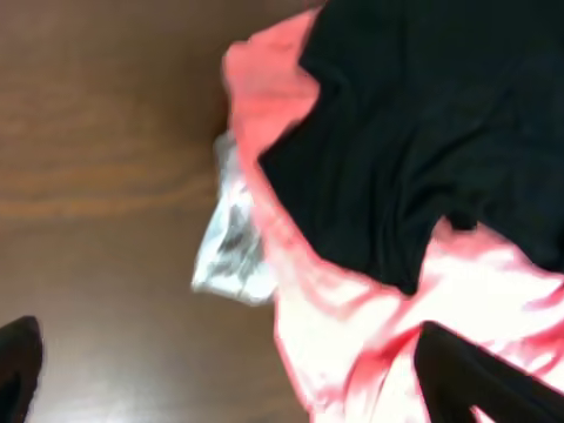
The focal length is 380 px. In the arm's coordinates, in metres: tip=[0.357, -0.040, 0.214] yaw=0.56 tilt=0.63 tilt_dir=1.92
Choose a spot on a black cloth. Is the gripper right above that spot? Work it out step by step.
Black cloth: pixel (451, 129)
Where the gripper would land: (187, 301)
Gap right in the picture: about 0.213 m
Gap up in the picture: about 0.144 m
Picture right, in the arm's axes = (cos(yaw), sin(yaw)) = (cos(0.56), sin(0.56)) = (0.847, 0.531)
Picture up, in the arm's axes = (-sin(yaw), cos(yaw)) = (-0.531, 0.847)
Move = gap right * picture right + gap up * picture up = 0.213 * (0.847, 0.531) + 0.144 * (-0.531, 0.847) = (0.104, 0.235) m
New position = tip + move = (0.357, -0.040) + (0.104, 0.235) = (0.461, 0.195) m
Distance to move = sqrt(0.104^2 + 0.235^2) = 0.257 m
Lined up (within 0.02 m)? 0.257 >= 0.02, so no
